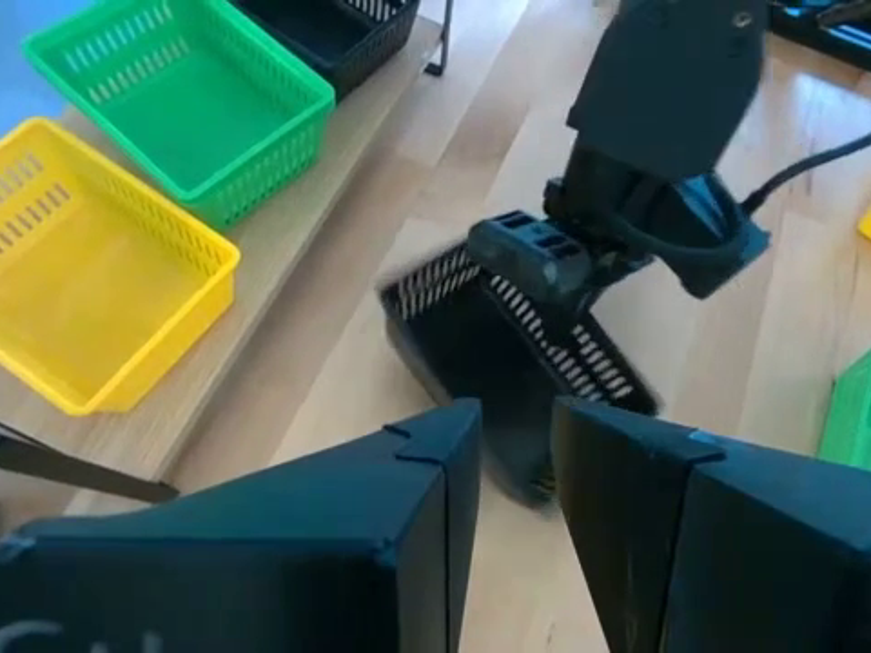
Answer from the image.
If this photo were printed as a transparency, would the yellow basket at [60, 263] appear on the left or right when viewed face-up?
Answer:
left
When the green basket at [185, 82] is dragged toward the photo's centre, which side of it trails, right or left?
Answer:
left
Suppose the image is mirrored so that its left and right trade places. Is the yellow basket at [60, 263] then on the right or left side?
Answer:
right
